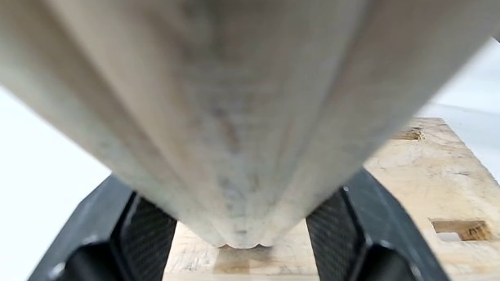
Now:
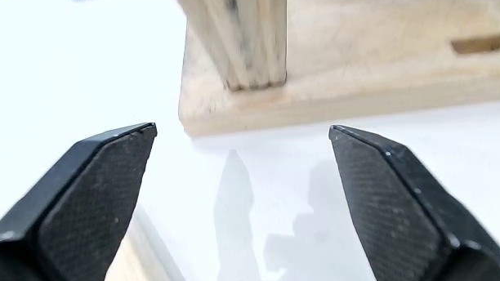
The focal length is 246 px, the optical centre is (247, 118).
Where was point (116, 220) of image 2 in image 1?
on the gripper
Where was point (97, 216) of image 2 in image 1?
on the gripper
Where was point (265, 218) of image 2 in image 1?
out of view
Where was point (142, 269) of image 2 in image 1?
out of view
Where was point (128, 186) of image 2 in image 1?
on the gripper
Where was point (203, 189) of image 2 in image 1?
out of view
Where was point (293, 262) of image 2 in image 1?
out of view
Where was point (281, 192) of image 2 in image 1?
out of view
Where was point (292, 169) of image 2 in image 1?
out of view
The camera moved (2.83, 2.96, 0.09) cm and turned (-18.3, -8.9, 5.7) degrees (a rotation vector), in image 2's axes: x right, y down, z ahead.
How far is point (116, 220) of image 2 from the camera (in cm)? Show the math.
Match in image 1: it moves with the camera, so can't triangulate
Depth: about 7.1 cm
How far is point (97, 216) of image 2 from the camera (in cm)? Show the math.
Match in image 1: it moves with the camera, so can't triangulate
Depth: about 6.3 cm
